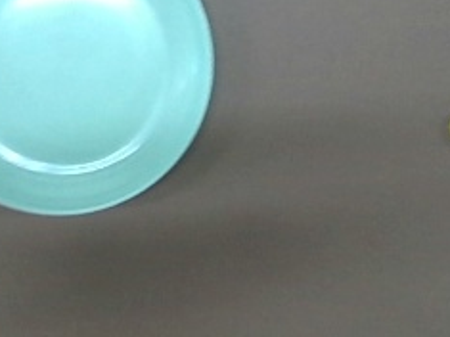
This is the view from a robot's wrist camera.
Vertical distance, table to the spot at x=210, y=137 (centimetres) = 0
